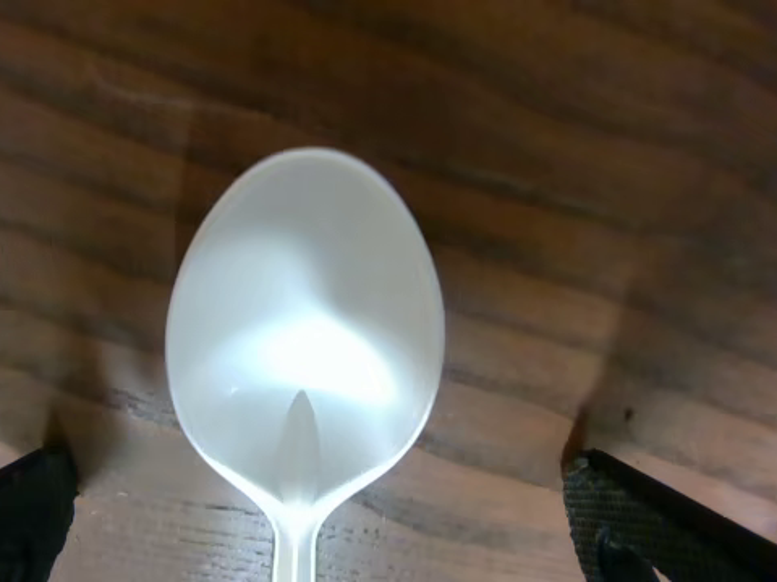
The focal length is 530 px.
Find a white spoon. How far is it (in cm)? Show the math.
Position in the image: (303, 330)
Edge pixels: (211, 464), (402, 203)
Apparent size = √((402 − 211)² + (464 − 203)²) = 323 px
Physical size ≈ 4.9 cm
Distance from the camera = focal length × physical size / apparent size = 530 × 4.9 / 323 = 8.0 cm
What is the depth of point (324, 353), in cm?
8.1
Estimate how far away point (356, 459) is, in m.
0.085
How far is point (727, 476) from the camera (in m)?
0.100
